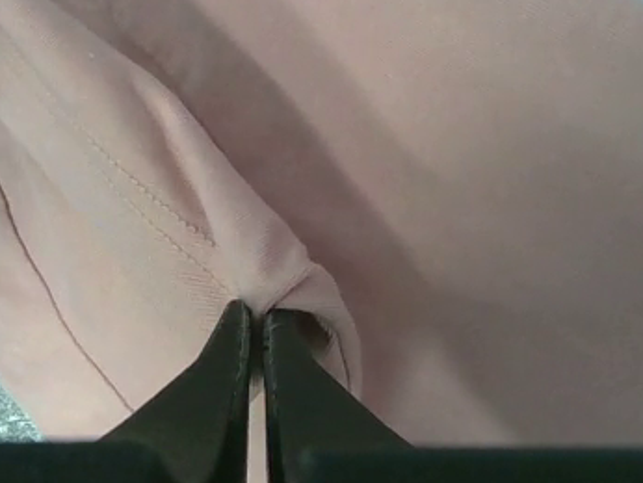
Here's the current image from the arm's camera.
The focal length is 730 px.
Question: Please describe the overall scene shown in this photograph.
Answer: A dark two-fingered gripper is pinching a fold of soft pink fabric that fills most of the view. The fabric has visible lines of stitching and casts soft shadows upon itself. A small patch of a speckled, greyish surface is visible at the lower left.

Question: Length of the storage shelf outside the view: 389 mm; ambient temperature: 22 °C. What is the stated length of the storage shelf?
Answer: 389 mm

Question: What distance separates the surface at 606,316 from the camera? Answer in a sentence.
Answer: The surface at 606,316 lies at roughly 144 millimeters from the camera.

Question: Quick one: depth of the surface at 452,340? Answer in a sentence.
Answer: The distance between the camera and the surface at 452,340 comes out to 167 millimeters.

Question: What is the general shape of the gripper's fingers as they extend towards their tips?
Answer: Tapered, roughly triangular

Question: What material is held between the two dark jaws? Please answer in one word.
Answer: Fabric

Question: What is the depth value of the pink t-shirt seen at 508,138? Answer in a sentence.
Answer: The pink t-shirt seen at 508,138 is at a depth of 153 millimeters.

